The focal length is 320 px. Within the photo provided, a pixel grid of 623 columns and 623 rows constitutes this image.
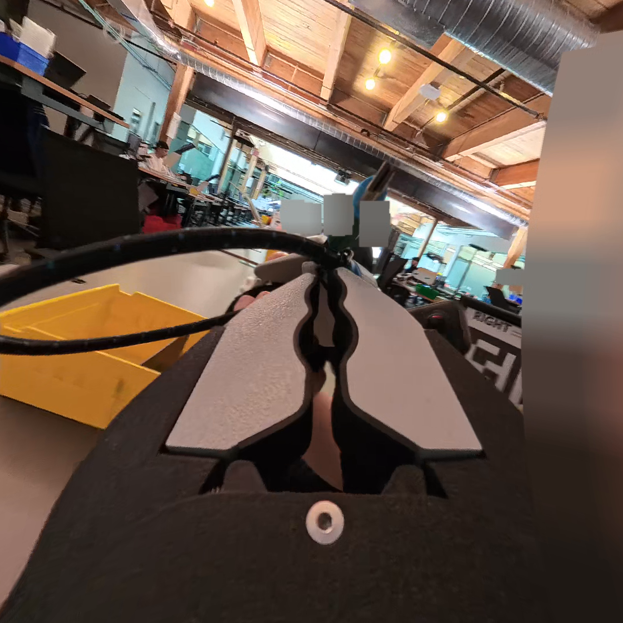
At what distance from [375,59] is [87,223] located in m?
4.460

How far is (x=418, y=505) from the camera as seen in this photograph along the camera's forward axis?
0.052 metres

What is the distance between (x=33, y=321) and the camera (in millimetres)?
417

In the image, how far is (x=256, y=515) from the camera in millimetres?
52

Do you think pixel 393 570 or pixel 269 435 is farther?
pixel 269 435

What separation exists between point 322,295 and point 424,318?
13.7 centimetres

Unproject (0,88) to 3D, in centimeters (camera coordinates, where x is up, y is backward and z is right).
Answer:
(152.6, -225.0, -211.2)

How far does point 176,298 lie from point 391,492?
991mm

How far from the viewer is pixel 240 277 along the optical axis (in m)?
1.531

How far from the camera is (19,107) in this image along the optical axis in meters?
2.365

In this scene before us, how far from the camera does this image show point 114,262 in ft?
0.269

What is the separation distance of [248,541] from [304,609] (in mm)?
11

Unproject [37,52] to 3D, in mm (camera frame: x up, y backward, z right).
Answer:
(1382, -1738, -1455)

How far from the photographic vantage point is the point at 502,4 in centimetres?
182.2

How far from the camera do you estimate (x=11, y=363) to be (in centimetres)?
38.4

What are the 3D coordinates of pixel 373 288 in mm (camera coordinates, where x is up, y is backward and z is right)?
(8, -113, 22)

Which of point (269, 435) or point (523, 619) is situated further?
point (269, 435)

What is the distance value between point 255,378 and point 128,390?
1.216ft

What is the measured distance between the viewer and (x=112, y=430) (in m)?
0.070

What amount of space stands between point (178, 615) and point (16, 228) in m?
3.588
